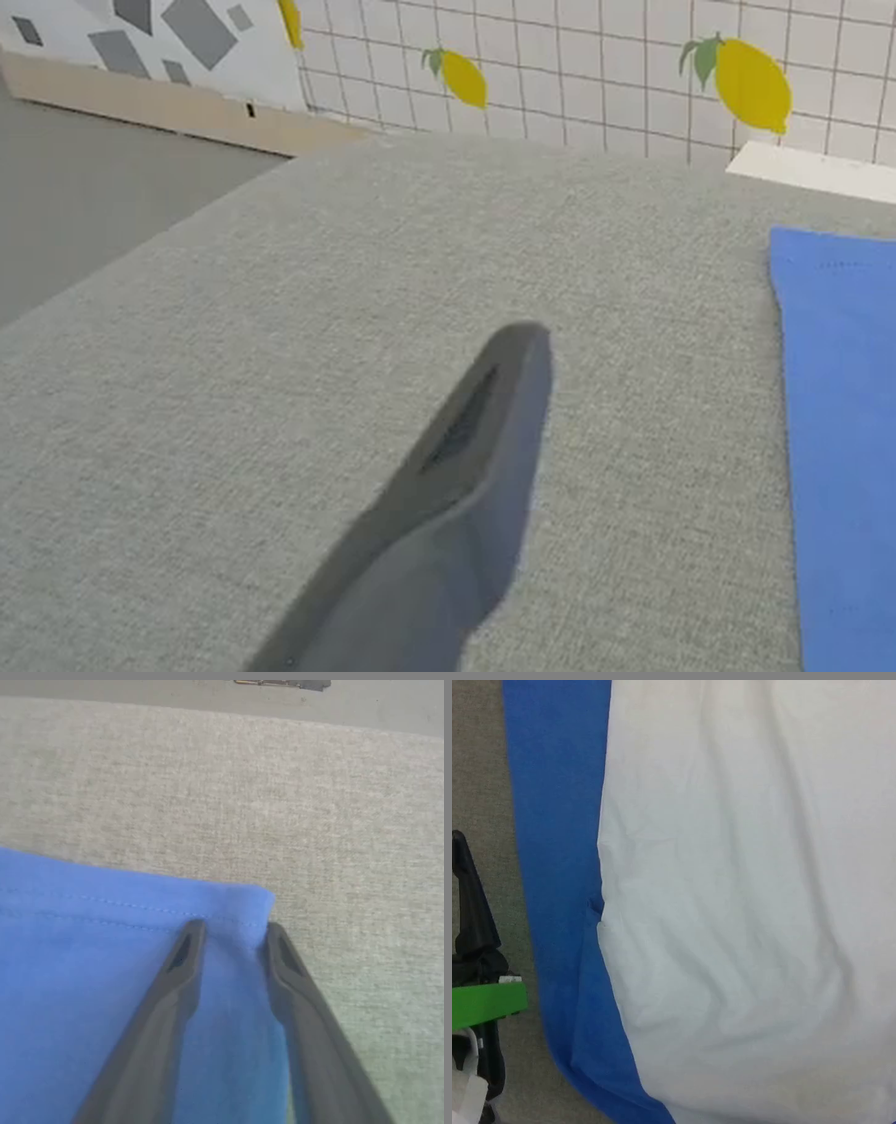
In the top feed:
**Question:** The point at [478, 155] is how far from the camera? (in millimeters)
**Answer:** Approx. 436 millimeters

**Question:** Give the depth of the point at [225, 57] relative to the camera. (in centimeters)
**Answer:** Approx. 124.9 centimeters

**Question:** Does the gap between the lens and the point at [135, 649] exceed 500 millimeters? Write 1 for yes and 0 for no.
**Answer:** 0

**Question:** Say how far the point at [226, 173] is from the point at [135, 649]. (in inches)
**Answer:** Approx. 44.0 inches

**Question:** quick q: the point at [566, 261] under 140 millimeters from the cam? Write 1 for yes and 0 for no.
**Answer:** 0

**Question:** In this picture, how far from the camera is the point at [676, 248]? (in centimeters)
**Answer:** Approx. 34.4 centimeters

